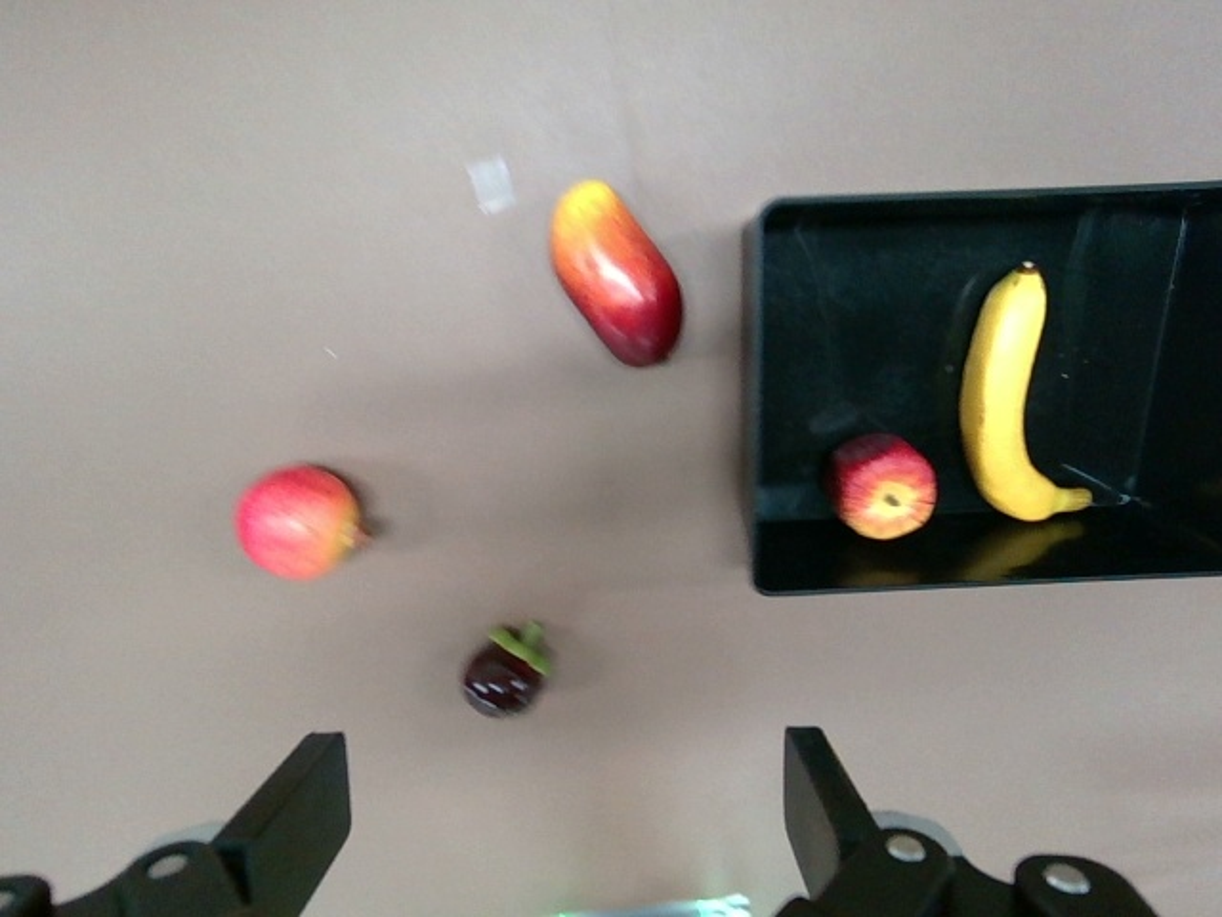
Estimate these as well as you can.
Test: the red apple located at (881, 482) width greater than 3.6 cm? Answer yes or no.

yes

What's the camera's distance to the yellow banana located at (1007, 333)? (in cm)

49.0 cm

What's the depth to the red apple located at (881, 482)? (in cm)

48.9 cm

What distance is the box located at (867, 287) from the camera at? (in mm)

510 mm

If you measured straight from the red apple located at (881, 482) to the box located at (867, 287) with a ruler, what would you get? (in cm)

13.6 cm

